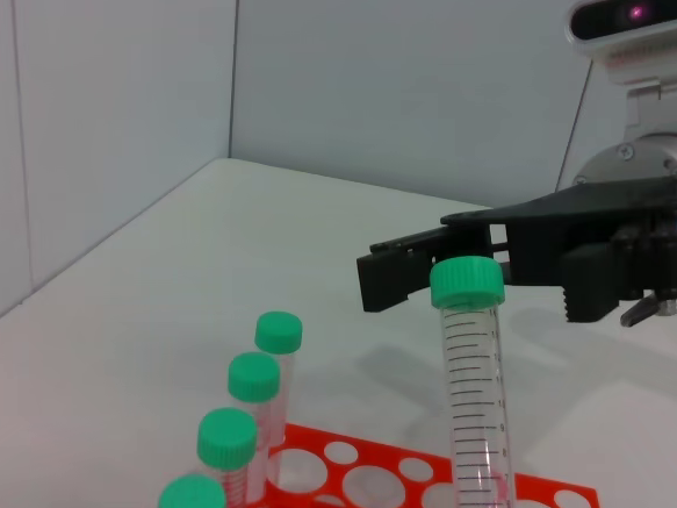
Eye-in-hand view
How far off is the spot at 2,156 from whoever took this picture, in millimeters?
Its depth is about 445 mm.
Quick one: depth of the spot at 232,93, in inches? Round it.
Estimated at 32 in.
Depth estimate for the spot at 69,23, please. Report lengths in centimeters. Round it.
Its depth is about 48 cm.
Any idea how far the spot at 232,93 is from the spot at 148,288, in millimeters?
Best guess: 350 mm.
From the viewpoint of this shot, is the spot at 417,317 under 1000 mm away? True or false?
true
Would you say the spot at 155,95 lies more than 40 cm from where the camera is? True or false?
true
